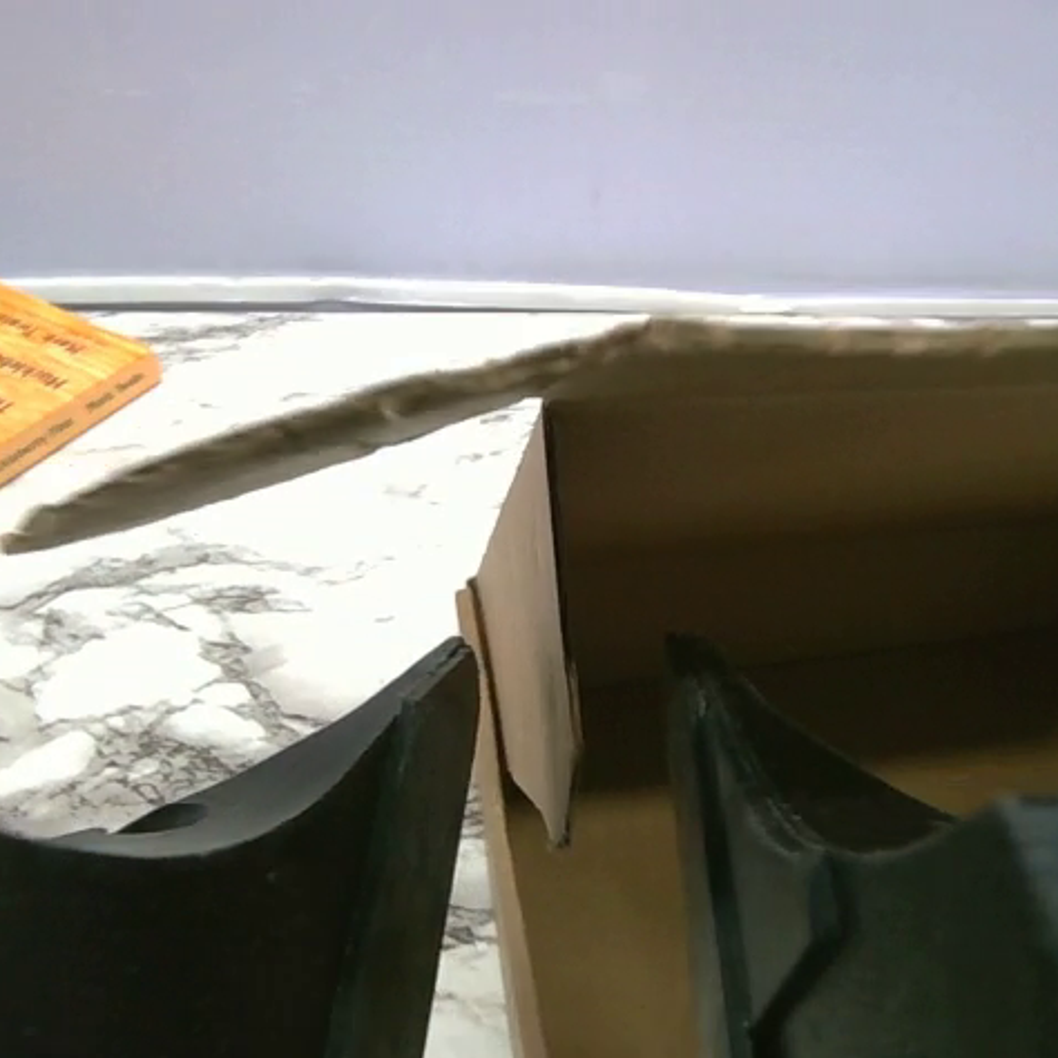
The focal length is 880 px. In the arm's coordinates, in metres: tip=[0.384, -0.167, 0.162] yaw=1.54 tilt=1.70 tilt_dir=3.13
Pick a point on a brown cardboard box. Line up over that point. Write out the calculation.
Brown cardboard box: at (1010, 556)
Going straight down, the gripper lands at: (537, 991)
Gap right in the image ≈ 0.159 m
Gap up in the image ≈ 0.129 m
Image right, in the arm's axes = (cos(yaw), sin(yaw)) = (cos(1.54), sin(1.54)) = (0.031, 1.000)
Image up, in the arm's axes = (-sin(yaw), cos(yaw)) = (-1.000, 0.031)
Move = gap right × image right + gap up × image up = 0.159 × (0.031, 1.000) + 0.129 × (-1.000, 0.031) = (-0.124, 0.163) m
Goal = tip + move = (0.384, -0.167) + (-0.124, 0.163) = (0.260, -0.004) m
Length of the move = √((-0.124)² + 0.163²) = 0.205 m
Lined up before moving (within 0.02 m)? 0.205 ≥ 0.02, so no
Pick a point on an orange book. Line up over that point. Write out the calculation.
Orange book: at (3, 373)
Going straight down, the gripper lands at: (537, 991)
Gap right in the image ≈ -0.260 m
Gap up in the image ≈ 0.250 m
Image right, in the arm's axes = (cos(yaw), sin(yaw)) = (cos(1.54), sin(1.54)) = (0.031, 1.000)
Image up, in the arm's axes = (-sin(yaw), cos(yaw)) = (-1.000, 0.031)
Move = gap right × image right + gap up × image up = -0.260 × (0.031, 1.000) + 0.250 × (-1.000, 0.031) = (-0.258, -0.252) m
Goal = tip + move = (0.384, -0.167) + (-0.258, -0.252) = (0.126, -0.419) m
Length of the move = √((-0.258)² + (-0.252)²) = 0.361 m
Lined up before moving (within 0.02 m)? 0.361 ≥ 0.02, so no
